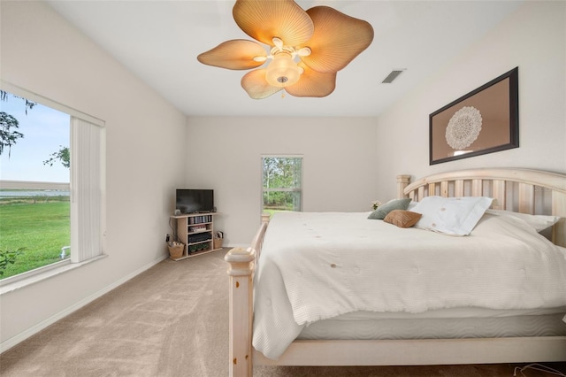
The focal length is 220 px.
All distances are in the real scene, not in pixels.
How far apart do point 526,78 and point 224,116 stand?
406 cm

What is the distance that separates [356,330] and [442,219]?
43.3 inches

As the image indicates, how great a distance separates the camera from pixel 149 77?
115 inches

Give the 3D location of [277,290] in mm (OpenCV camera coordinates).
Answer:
(-29, 516, 1134)

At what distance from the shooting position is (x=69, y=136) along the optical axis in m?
2.13

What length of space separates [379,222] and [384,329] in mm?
1181

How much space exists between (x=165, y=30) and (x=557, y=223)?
3.30m

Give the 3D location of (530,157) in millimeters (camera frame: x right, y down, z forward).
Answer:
(1812, -224, 1646)

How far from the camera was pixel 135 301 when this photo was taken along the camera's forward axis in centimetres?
223

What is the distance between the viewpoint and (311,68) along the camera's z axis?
5.36 feet

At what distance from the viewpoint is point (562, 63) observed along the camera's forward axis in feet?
4.83

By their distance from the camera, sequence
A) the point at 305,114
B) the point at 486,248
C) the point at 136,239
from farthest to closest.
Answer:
1. the point at 305,114
2. the point at 136,239
3. the point at 486,248

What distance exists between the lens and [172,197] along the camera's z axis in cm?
397

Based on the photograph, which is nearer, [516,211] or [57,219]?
[516,211]

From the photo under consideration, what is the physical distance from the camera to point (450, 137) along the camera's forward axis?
2410 mm

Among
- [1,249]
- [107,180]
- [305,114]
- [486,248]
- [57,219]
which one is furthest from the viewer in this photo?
[305,114]

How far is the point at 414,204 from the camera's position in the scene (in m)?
2.48

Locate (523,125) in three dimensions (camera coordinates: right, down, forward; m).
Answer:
(1.82, -0.48, 1.69)

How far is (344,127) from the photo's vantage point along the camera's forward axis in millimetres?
4387

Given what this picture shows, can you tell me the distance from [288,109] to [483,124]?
8.92ft

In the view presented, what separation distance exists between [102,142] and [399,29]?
315 centimetres

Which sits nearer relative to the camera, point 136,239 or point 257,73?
point 257,73
